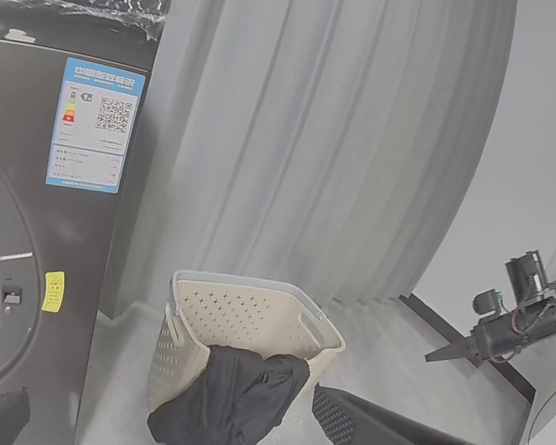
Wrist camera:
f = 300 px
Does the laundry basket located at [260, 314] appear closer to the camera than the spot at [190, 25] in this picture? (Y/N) N.
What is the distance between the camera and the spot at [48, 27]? 161 millimetres.
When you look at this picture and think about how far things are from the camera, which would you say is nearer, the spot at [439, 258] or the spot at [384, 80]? The spot at [384, 80].
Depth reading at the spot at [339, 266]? 1461 millimetres.
